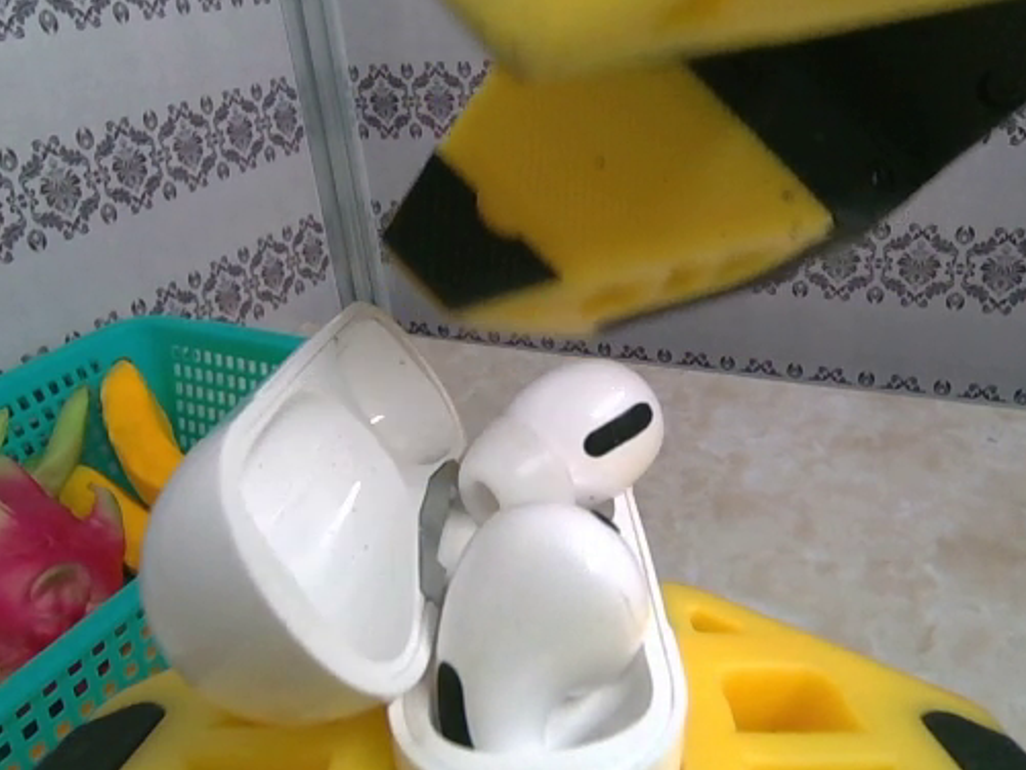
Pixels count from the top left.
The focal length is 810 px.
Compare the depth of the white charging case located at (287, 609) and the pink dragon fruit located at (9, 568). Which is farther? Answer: pink dragon fruit
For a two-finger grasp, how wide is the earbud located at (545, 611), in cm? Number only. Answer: 1.4
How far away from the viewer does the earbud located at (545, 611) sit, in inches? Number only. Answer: 2.1
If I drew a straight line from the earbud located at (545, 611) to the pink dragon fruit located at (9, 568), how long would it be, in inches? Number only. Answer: 15.5
